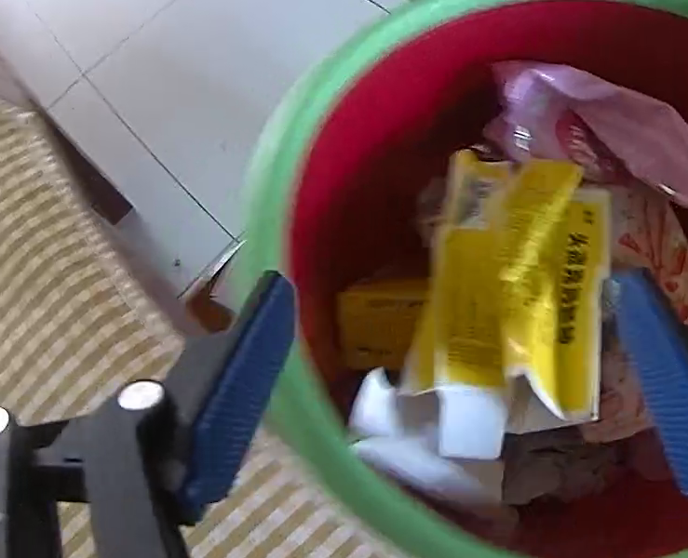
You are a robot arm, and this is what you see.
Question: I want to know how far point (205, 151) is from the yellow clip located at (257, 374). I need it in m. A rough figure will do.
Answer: yellow clip not visible

